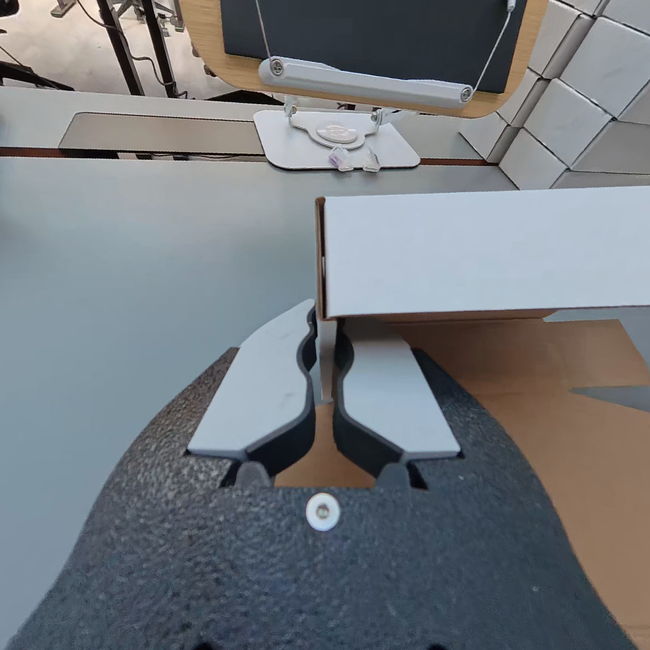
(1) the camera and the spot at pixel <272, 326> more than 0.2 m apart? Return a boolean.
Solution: false
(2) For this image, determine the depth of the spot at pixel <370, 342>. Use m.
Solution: approx. 0.096 m
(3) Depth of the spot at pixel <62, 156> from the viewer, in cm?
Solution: approx. 31.4 cm
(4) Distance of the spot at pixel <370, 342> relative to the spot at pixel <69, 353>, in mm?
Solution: approx. 212 mm
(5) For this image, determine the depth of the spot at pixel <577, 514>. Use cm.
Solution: approx. 14.6 cm
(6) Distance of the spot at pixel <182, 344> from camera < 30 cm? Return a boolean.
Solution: true
